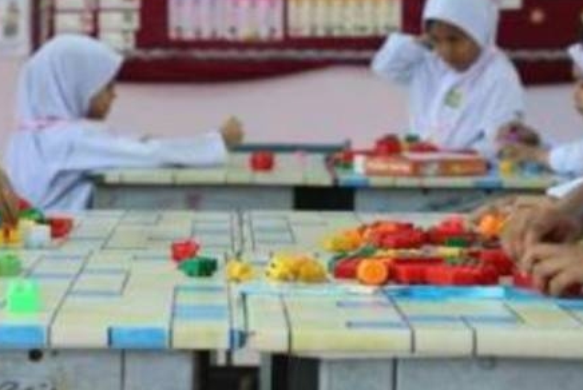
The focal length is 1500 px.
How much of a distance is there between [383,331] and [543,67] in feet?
16.1

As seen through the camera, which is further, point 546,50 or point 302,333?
point 546,50

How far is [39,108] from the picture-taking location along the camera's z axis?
4.75 meters

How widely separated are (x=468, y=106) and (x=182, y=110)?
1.35 meters

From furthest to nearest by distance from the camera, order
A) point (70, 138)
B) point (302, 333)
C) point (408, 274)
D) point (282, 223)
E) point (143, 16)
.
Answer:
point (143, 16), point (70, 138), point (282, 223), point (408, 274), point (302, 333)

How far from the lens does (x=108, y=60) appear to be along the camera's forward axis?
4.78m

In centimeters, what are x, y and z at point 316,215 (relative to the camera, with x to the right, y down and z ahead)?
(5, 4, 278)

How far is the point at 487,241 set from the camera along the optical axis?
221cm

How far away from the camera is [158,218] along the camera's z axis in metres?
2.71

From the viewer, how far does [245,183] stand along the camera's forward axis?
4.07m

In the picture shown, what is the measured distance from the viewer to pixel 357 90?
250 inches

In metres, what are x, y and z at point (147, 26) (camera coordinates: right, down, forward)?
(-0.60, -0.71, 6.25)

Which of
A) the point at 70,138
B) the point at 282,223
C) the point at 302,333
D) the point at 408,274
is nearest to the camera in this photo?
the point at 302,333

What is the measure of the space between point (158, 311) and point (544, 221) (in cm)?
65

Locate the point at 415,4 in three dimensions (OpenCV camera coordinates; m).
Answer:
(0.52, -0.80, 6.29)

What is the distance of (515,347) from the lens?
5.06 feet

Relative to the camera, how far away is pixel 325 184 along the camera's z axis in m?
4.07

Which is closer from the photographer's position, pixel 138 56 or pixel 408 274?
pixel 408 274

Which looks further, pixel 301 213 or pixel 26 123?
pixel 26 123

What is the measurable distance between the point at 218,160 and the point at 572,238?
2353 millimetres

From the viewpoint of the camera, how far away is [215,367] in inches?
165

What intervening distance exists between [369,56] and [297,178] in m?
2.30

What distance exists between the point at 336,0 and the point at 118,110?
1.03 meters
